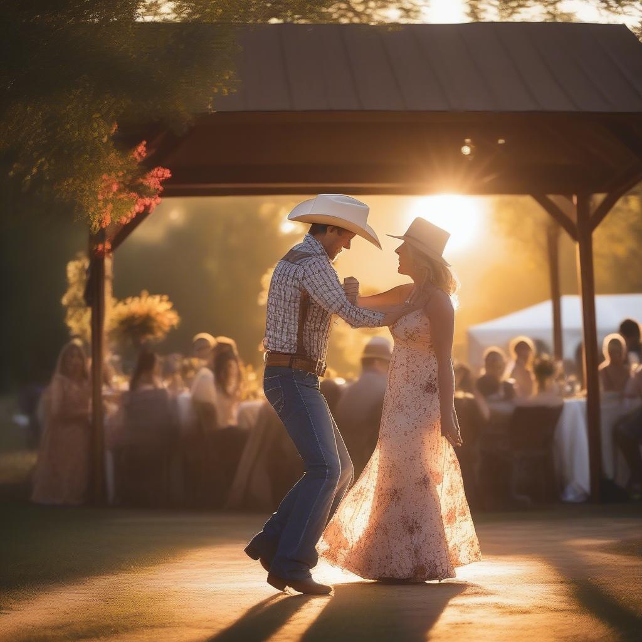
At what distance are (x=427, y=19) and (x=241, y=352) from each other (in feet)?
98.7

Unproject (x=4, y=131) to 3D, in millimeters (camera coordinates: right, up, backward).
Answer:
(-1521, 907, -5871)

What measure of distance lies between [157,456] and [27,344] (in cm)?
2863

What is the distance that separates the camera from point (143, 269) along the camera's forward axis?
46281 millimetres

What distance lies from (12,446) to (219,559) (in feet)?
49.1

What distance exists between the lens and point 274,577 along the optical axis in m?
5.55

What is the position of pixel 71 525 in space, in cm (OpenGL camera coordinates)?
(-194, -159, -950)

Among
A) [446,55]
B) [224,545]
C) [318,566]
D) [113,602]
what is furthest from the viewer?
[446,55]

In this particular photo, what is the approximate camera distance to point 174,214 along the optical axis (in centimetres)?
5084

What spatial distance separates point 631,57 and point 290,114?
3425 mm

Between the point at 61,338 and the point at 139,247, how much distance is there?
31.4 ft

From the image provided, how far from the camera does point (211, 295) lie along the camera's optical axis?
47375mm

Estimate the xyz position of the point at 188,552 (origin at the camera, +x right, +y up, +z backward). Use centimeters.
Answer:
(-84, -147, -777)

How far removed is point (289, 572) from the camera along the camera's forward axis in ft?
18.1

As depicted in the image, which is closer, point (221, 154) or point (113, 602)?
point (113, 602)

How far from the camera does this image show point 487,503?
10.8 m

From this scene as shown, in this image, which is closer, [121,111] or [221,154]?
[121,111]

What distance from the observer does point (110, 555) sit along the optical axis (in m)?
7.67

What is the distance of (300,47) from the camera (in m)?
10.8

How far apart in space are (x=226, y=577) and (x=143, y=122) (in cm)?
257

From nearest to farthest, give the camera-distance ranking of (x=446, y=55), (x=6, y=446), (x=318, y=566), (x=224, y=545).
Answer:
(x=318, y=566) < (x=224, y=545) < (x=446, y=55) < (x=6, y=446)

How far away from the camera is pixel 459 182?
39.3 ft

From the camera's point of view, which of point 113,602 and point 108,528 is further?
point 108,528
